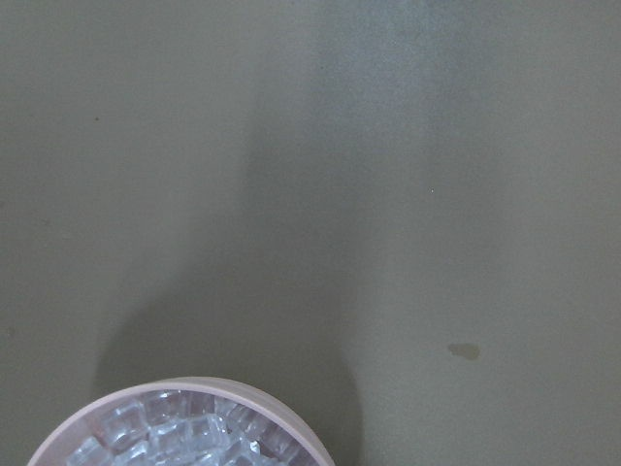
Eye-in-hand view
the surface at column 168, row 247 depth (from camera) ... 34.0 centimeters
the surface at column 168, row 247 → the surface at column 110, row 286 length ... 5.5 centimeters
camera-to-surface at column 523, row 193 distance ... 31.8 centimeters
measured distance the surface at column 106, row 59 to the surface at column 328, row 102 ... 17.7 centimeters
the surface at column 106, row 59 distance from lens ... 34.8 centimeters
